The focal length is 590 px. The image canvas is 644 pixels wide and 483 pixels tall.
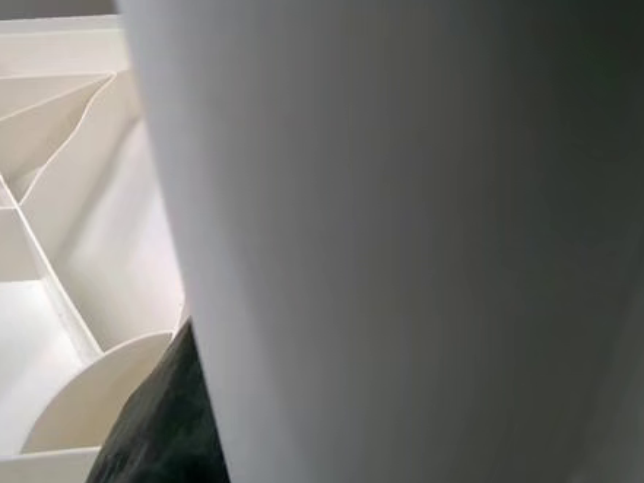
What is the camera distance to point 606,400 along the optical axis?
0.057 meters

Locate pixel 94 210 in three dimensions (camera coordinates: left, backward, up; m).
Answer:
(0.115, -0.303, 0.016)

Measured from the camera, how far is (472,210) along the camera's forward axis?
0.048 metres

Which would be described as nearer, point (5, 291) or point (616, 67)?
point (616, 67)

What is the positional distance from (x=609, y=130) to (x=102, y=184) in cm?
30.8

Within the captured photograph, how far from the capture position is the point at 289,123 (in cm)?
4.9

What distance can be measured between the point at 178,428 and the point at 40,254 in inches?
8.51

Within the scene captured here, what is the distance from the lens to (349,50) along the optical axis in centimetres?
4.5

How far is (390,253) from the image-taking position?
51mm

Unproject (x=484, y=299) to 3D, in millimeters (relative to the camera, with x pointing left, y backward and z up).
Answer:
(-14, -51, -5)

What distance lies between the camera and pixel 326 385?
2.27 inches

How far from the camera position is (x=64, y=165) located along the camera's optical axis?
0.293m

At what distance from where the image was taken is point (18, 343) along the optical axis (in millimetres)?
241

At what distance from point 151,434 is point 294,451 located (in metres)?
0.015

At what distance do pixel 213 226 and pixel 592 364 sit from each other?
38mm

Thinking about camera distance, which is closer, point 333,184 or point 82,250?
point 333,184

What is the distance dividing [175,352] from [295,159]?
3.3 centimetres

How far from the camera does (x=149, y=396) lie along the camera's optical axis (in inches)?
2.65

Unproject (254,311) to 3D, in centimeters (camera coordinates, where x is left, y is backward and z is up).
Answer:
(0.7, -5.9, -0.7)

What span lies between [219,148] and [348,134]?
1.4 cm

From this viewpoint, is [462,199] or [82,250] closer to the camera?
[462,199]
